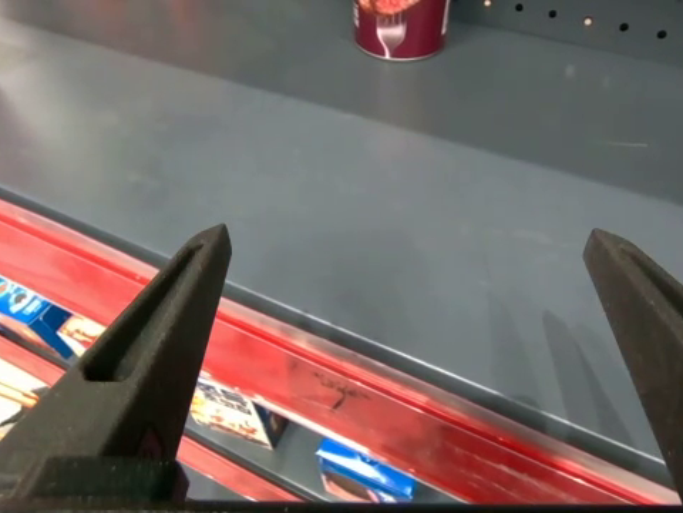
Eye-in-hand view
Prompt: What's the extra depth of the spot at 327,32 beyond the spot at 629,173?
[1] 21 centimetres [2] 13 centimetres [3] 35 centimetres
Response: [2] 13 centimetres

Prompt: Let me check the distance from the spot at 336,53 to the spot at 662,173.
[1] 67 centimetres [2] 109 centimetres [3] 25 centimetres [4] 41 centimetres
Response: [3] 25 centimetres

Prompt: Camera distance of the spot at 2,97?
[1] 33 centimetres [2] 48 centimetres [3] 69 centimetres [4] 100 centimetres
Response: [1] 33 centimetres

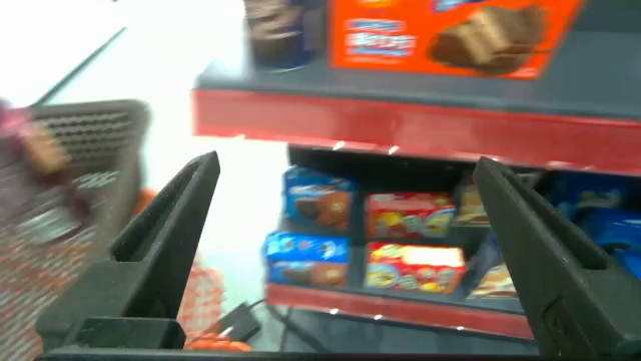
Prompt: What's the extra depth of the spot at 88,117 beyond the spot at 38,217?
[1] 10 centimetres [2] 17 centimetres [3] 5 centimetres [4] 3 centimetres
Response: [1] 10 centimetres

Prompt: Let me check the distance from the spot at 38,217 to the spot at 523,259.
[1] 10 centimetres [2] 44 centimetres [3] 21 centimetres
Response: [2] 44 centimetres

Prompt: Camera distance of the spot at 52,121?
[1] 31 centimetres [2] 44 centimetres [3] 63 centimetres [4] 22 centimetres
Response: [2] 44 centimetres

